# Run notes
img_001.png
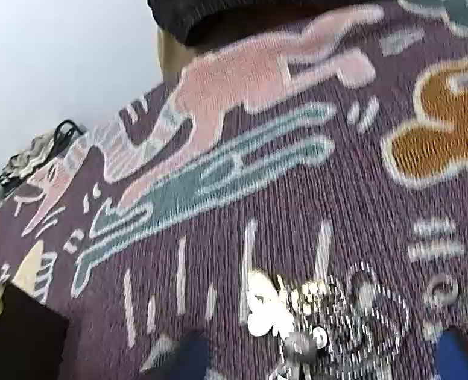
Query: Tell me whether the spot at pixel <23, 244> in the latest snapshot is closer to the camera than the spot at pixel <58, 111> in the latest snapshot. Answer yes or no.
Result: Yes
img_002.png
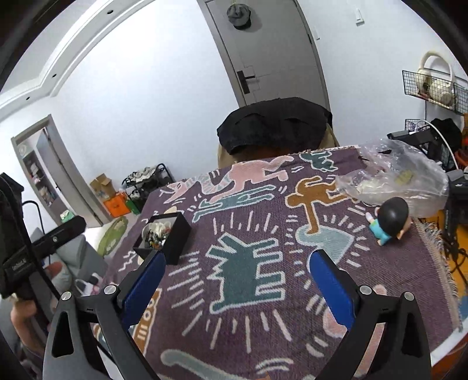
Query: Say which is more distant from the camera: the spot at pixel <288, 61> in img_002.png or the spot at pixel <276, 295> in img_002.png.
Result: The spot at pixel <288, 61> in img_002.png
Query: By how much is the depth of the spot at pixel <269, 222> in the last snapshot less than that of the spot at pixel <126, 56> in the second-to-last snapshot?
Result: 120 cm
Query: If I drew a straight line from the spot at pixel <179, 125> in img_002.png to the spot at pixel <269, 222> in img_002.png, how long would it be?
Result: Approximately 168 cm
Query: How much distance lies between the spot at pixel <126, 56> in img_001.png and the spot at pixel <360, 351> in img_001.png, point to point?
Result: Approximately 170 cm
